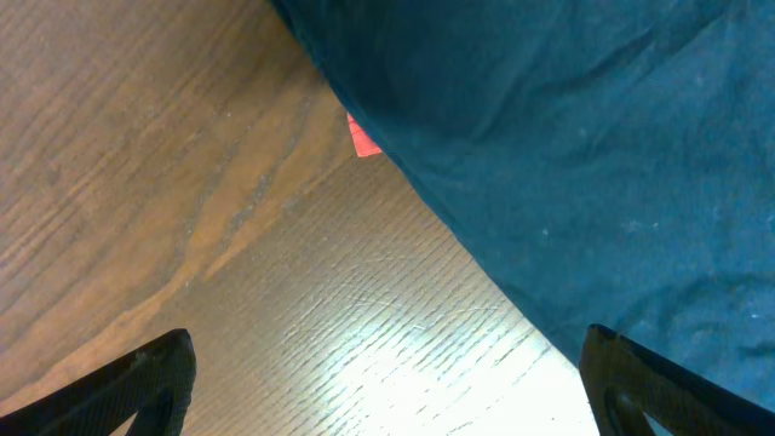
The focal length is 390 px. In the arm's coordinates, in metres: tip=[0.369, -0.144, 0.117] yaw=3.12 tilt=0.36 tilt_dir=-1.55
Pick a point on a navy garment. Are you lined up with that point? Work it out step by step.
Navy garment: at (569, 115)
Where the gripper would land: (388, 263)
Offset right in the picture ≈ 0.094 m
Offset up in the picture ≈ 0.079 m
Picture right, in the arm's axes = (cos(yaw), sin(yaw)) = (cos(3.12), sin(3.12)) = (-1.000, 0.022)
Picture up, in the arm's axes = (-sin(yaw), cos(yaw)) = (-0.022, -1.000)
Move = offset right × picture right + offset up × picture up = 0.094 × (-1.000, 0.022) + 0.079 × (-0.022, -1.000) = (-0.096, -0.077) m
Target = tip + move = (0.369, -0.144) + (-0.096, -0.077) = (0.273, -0.221) m
Length of the move = √((-0.096)² + (-0.077)²) = 0.123 m
Lined up (within 0.02 m)? 0.123 ≥ 0.02, so no
